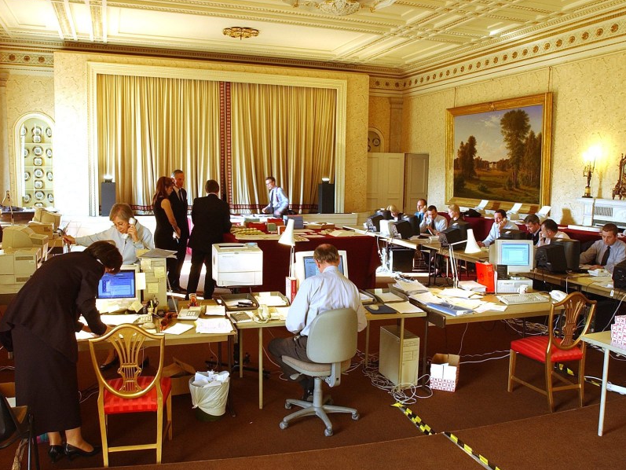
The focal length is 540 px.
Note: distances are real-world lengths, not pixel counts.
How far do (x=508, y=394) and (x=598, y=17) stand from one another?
7.44 m

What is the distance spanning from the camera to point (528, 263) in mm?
5989

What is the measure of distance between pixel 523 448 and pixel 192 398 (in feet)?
7.94

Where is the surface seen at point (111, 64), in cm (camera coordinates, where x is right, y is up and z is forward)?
(-449, 378, 1192)

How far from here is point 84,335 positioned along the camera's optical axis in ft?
12.6

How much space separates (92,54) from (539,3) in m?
9.07

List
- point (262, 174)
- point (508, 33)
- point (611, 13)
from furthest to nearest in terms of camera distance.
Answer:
point (262, 174) > point (508, 33) > point (611, 13)

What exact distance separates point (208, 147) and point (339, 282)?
9846mm

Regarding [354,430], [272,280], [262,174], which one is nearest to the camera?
[354,430]

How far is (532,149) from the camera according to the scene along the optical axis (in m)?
10.9

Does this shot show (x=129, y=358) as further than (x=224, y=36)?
No

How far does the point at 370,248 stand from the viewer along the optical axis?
7.83 m

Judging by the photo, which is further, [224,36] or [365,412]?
[224,36]

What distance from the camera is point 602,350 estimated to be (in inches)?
235

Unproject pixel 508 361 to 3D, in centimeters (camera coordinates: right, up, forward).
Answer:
(202, -131, 560)

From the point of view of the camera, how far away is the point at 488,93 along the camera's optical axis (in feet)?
39.2

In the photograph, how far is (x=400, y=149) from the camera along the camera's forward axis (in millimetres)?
15386

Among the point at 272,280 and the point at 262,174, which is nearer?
the point at 272,280

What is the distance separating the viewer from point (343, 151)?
13756mm

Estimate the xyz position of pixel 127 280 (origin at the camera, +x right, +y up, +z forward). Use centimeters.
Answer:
(-154, -38, 447)

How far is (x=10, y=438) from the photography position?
2.85 m

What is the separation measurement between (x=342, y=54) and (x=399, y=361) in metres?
9.75

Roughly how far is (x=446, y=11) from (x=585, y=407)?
23.6 ft
